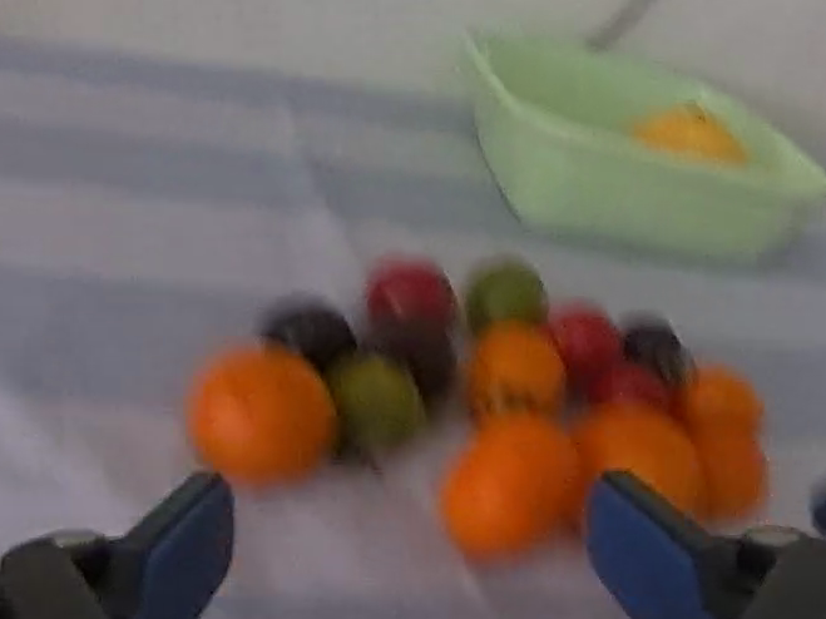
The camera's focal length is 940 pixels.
Since the yellow fruit located at 686,129 won't move, the orange located at 261,411 must go to the right in the image to meet it.
Pushing the yellow fruit located at 686,129 to the orange located at 261,411 moves it, in depth from the camera, closer
Carrying the orange located at 261,411 to the light green basket located at 574,191 means a horizontal move to the right in the frame.
the depth move for the orange located at 261,411 to reach the light green basket located at 574,191, relative to the camera, is farther
Looking at the image, the yellow fruit located at 686,129 is positioned relative to the orange located at 261,411 in this vertical direction: up.
